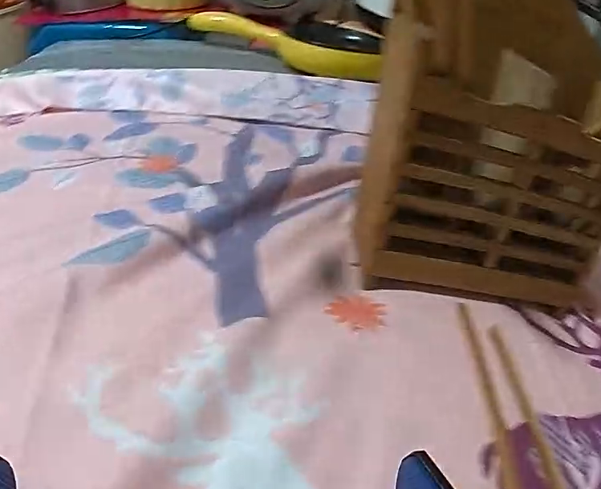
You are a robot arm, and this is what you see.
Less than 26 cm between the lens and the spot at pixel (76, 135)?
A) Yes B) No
B)
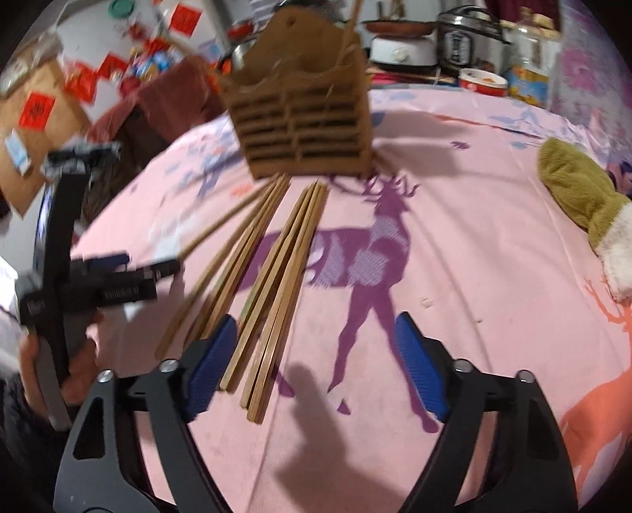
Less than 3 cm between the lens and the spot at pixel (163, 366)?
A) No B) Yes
A)
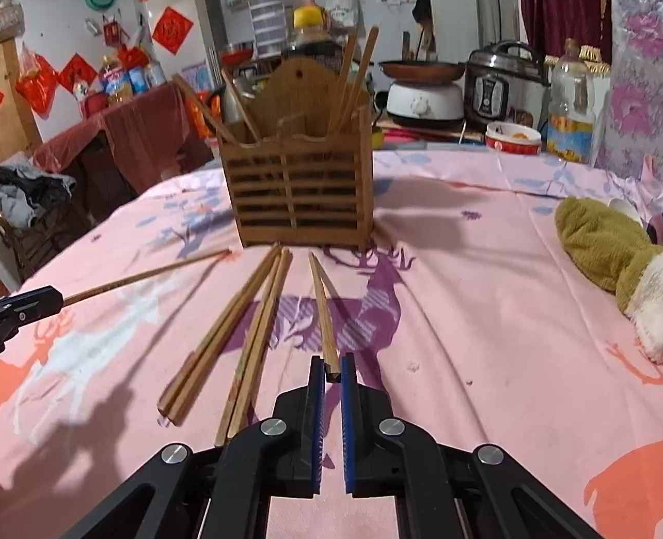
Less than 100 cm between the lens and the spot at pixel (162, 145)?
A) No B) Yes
A)
